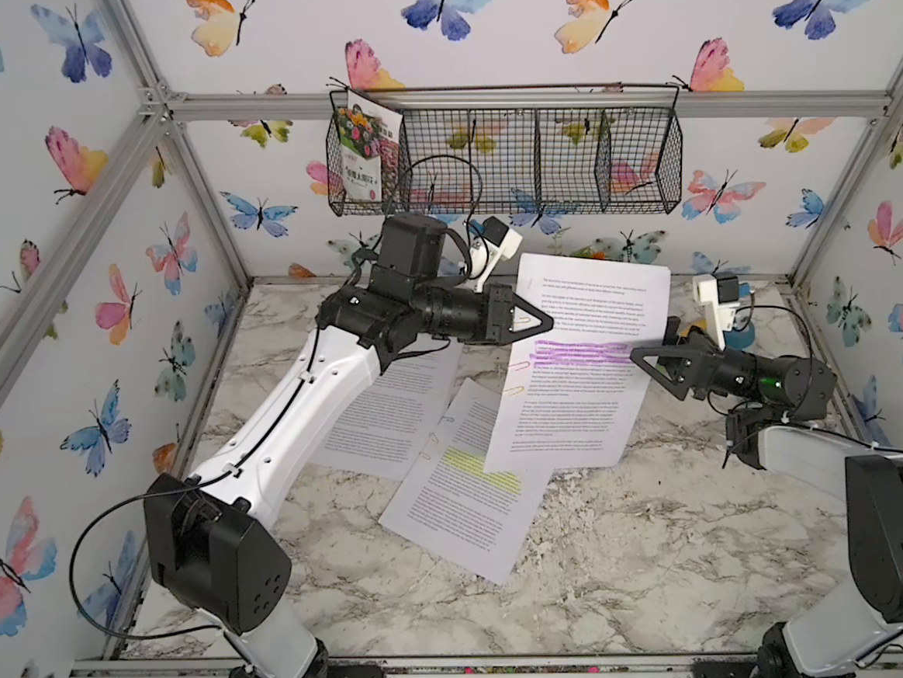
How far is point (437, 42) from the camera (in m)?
0.893
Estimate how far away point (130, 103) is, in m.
0.918
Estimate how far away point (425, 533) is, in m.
0.896
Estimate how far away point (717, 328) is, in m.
0.693
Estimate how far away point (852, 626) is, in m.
0.550
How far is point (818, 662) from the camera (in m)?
0.612
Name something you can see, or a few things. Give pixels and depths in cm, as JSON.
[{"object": "seed packet in basket", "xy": [365, 130], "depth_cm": 89.6}]
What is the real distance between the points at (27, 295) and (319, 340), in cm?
40.2
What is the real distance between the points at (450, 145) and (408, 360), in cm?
39.5
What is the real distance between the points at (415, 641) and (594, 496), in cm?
34.0
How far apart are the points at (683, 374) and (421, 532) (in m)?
0.473
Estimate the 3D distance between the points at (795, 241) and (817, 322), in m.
0.180
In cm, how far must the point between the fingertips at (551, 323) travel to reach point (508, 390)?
9.6
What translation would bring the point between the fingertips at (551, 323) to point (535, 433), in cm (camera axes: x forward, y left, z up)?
5.9, 1.4, -14.3
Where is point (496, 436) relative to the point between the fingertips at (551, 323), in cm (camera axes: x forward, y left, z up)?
3.7, 6.6, -14.3
